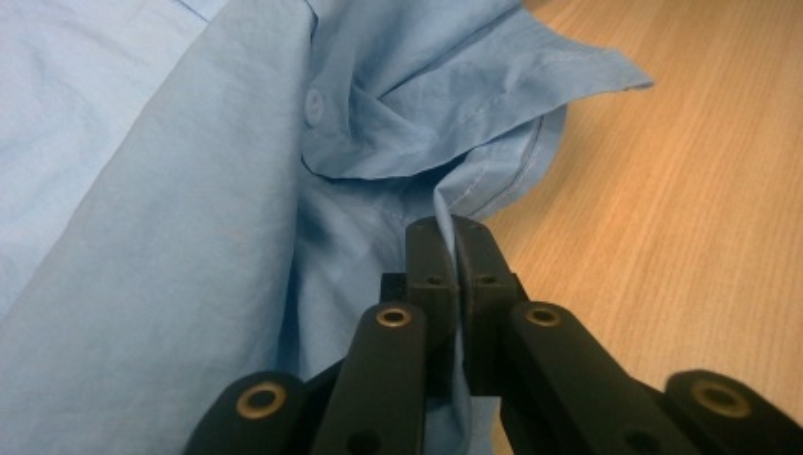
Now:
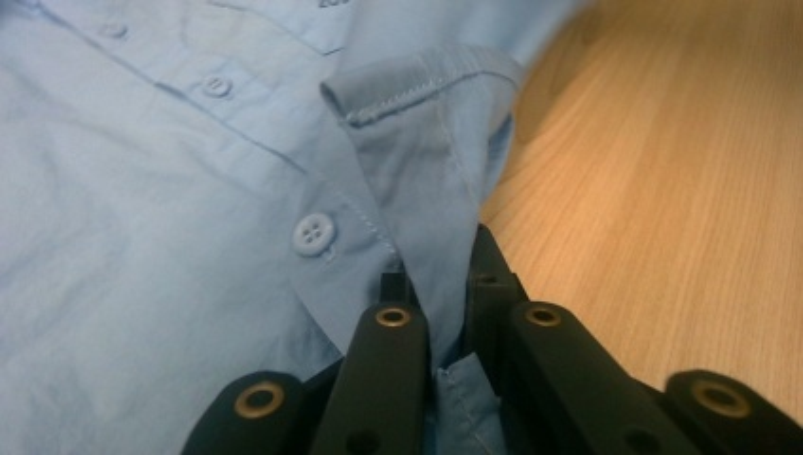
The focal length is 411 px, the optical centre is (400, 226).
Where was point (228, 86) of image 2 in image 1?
out of view
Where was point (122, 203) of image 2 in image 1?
[111, 102]
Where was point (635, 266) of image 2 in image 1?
[619, 159]
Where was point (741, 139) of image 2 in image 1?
[749, 34]
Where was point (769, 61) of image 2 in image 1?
out of view
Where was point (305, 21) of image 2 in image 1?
out of view
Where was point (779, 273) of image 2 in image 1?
[767, 166]
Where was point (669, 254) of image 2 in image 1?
[655, 148]
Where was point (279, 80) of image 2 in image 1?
out of view
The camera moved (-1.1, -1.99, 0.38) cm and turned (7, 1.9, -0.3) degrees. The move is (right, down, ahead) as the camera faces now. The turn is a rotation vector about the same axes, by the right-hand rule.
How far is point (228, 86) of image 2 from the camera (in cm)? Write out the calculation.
Same point in image 1: out of view, so can't triangulate
Estimated depth ≈ 18.1 cm
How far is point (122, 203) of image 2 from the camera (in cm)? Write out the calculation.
Same point in image 1: (111, 102)
Lens distortion: small
Corrected for the turn = (111, 102) rotated by (-7, -1.9, 0.3) degrees = (100, 151)
Parallax in y = 151 − 203 = -52 px
Pixels from centre = 151 − 226 = -75 px
Depth = (focal length × move down − pixels from centre × move ahead) / parallax = (411 × (-1.99) − (-75) × 0.38) / (-52) = (-817.89 − (-28.5)) / (-52) = -789.39 / (-52) = 15.2 cm
